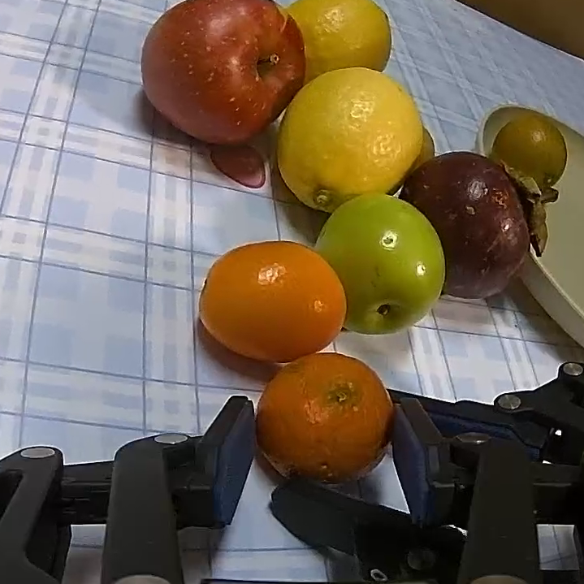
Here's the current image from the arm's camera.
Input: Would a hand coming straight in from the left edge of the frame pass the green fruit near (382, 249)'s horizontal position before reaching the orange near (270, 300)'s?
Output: no
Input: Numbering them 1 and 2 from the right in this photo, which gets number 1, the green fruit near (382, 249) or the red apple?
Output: the green fruit
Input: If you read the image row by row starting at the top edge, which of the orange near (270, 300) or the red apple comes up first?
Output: the red apple
